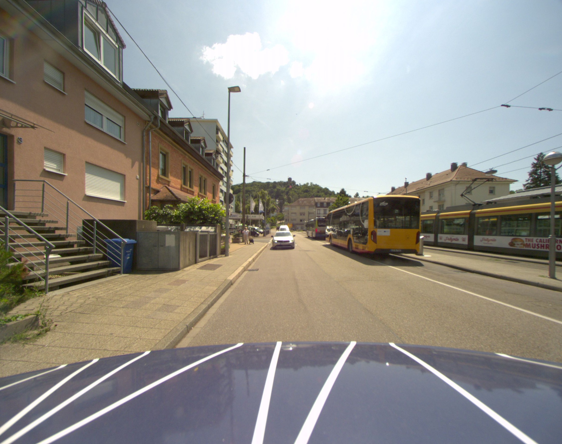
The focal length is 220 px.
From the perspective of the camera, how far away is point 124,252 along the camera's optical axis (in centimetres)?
645

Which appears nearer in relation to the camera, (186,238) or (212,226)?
(186,238)

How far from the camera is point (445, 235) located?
17.8 m

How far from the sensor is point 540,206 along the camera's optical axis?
11562mm

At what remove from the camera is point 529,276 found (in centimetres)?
755

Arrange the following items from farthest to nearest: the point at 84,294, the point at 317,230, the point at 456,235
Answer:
the point at 317,230 > the point at 456,235 > the point at 84,294

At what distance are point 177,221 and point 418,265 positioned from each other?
41.3 ft

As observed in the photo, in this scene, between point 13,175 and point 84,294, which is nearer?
point 84,294

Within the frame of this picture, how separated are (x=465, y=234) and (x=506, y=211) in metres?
2.97

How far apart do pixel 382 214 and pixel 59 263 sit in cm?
1178

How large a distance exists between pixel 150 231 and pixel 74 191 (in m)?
3.13

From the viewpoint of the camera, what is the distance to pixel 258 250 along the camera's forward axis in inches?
636

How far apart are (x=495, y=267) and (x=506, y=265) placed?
2187 millimetres

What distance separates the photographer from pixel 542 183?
79.5 metres

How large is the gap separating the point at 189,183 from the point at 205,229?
916cm

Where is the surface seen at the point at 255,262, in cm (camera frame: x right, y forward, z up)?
(-139, 1156, -216)

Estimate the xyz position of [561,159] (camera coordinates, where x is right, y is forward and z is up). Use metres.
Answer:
(8.08, 6.48, 1.77)

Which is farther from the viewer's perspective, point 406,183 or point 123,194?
point 406,183

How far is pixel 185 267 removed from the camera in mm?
7560

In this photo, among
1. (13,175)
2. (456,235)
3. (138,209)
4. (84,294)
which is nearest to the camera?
(84,294)

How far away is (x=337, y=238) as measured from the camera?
17.6m

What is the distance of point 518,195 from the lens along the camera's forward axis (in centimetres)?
2712

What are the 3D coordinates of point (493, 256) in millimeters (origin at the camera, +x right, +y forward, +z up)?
(12684, 13115, -2086)
